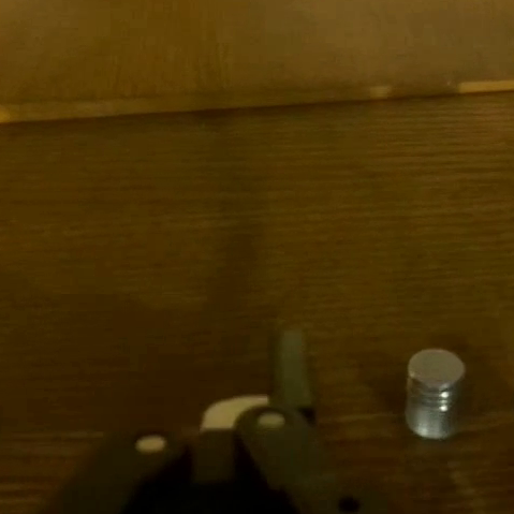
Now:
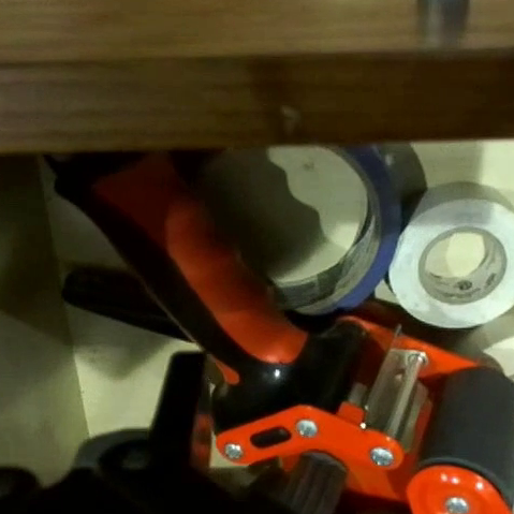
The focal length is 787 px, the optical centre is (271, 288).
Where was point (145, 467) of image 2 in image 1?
on the gripper
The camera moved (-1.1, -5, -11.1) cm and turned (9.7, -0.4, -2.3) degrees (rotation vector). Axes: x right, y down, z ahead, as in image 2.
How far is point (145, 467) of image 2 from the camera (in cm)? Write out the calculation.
Match in image 1: it moves with the camera, so can't triangulate
Depth ≈ 11.4 cm
